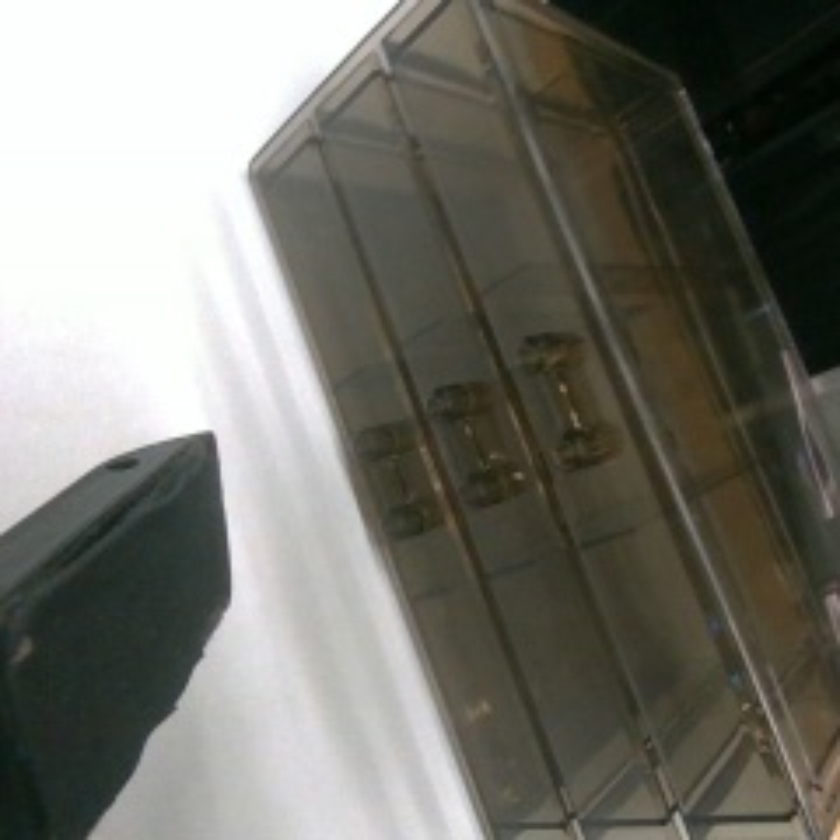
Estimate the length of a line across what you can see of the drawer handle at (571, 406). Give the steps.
True size ≈ 3.4 cm
Opposite edges: (544, 334), (592, 462)
Size in pixels = √((592 - 544)² + (462 - 334)²) = 137 px
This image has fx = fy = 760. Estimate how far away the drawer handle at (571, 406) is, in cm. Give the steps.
Distance from the camera = focal length · true size / size in pixels = 760 · 3.4 / 137 = 18.9 cm
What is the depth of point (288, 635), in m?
0.20
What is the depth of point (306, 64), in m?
0.29
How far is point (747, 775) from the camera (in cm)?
17.9
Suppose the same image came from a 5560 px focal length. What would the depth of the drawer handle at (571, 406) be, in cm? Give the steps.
Distance from the camera = focal length · true size / size in pixels = 5560 · 3.4 / 137 = 138.0 cm
